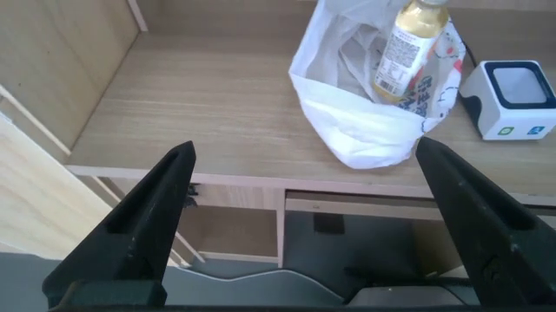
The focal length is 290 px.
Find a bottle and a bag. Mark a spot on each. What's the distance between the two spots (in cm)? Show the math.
Bottle: pixel (421, 20), depth ≈ 37.5 cm
Bag: pixel (369, 131), depth ≈ 37.6 cm
Difference across the image ≈ 16.3 cm
Depth difference = 37.6 - 37.5 = 0.1 cm
Straight-line distance = √(difference across the image² + depth difference²) = √(16.3² + 0.1²) = 16.3 cm
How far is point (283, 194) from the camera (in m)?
0.476
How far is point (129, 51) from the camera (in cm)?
54.7
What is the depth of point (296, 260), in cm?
102.2
